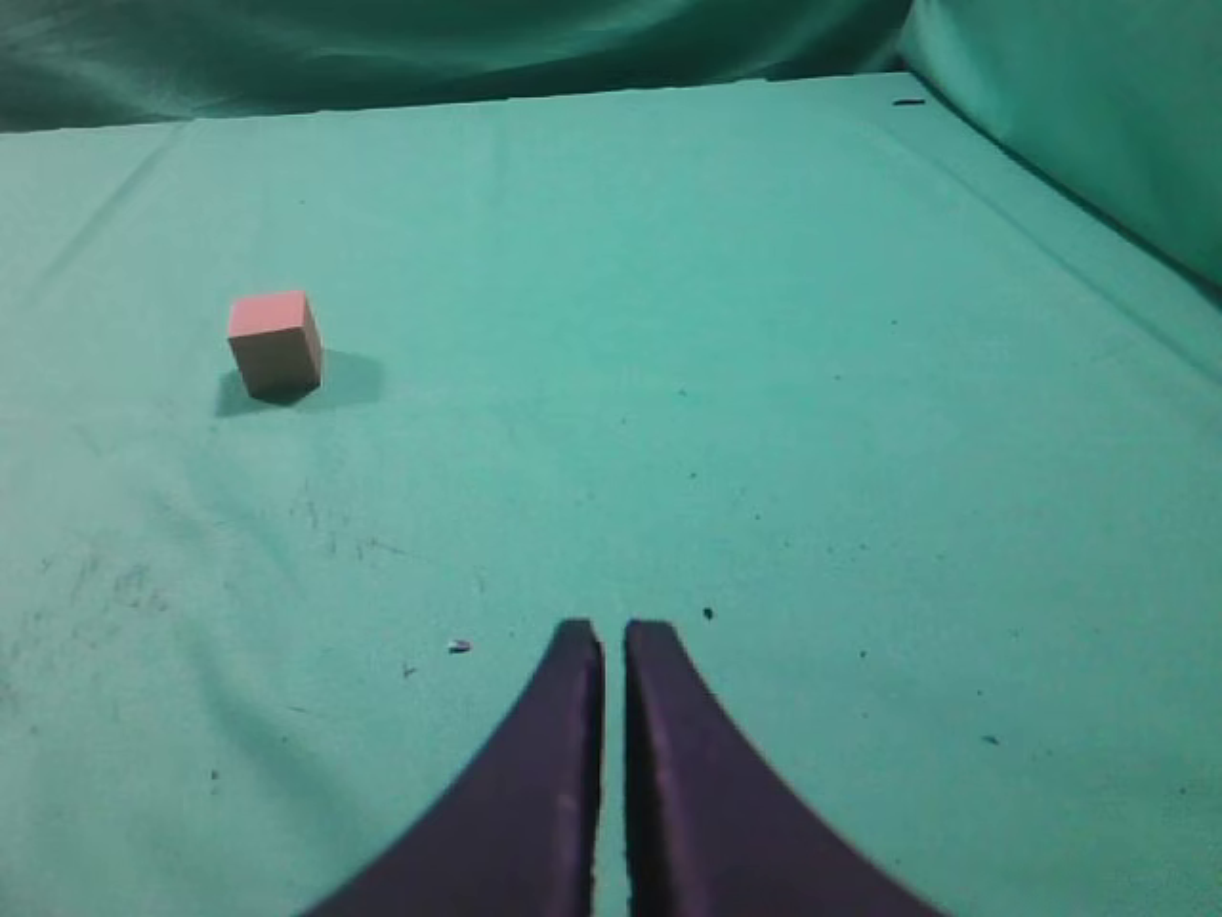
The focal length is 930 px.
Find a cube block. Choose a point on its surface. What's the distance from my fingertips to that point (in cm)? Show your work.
Where the fingertips would meet: pixel (606, 620), depth ≈ 12.1 cm
Cube block: pixel (275, 341), depth ≈ 39.2 cm
Ahead = object depth - fingertip depth = 39.2 - 12.1 = 27.1 cm
Right of the fingertips ≈ -14.0 cm
Down from the fingertips ≈ -6.0 cm
Straight-line distance = sqrt(ahead^2 + right^2 + down^2) = sqrt(27.1^2 + (-14.0)^2 + (-6.0)^2) = 31.1 cm
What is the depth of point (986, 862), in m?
0.226
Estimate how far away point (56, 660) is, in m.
0.295
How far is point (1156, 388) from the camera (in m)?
0.369
